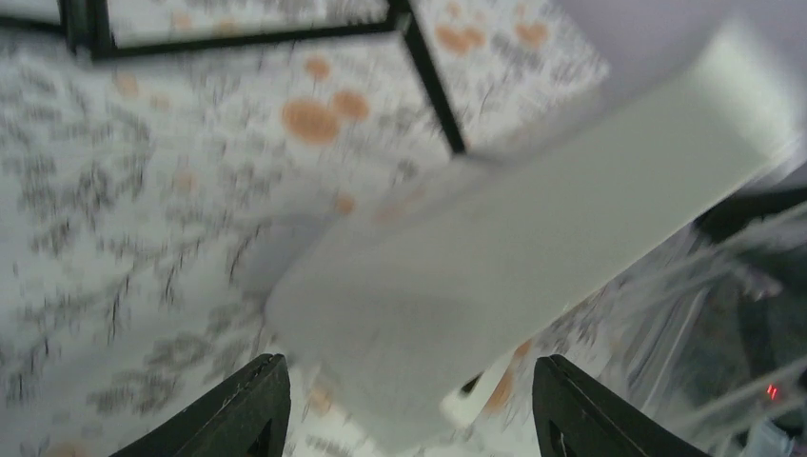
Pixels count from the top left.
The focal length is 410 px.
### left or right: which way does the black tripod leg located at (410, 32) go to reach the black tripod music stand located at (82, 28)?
Left

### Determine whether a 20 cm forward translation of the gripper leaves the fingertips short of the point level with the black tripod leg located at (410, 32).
No

